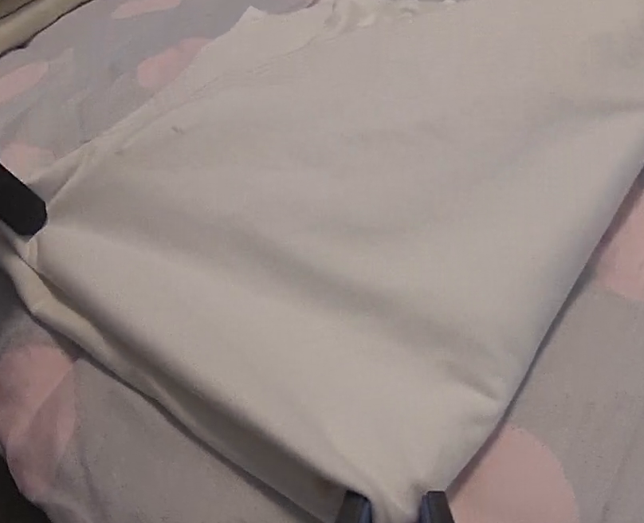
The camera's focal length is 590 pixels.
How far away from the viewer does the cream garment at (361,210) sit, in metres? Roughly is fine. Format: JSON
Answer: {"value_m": 0.22}
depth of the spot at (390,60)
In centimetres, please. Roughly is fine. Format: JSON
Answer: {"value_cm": 26}
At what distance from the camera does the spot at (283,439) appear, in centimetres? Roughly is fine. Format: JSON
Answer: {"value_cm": 16}
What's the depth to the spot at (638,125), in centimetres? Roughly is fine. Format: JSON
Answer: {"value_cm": 24}
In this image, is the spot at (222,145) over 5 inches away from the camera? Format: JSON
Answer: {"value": true}
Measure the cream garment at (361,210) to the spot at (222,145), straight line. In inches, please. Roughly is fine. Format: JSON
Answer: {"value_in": 3}
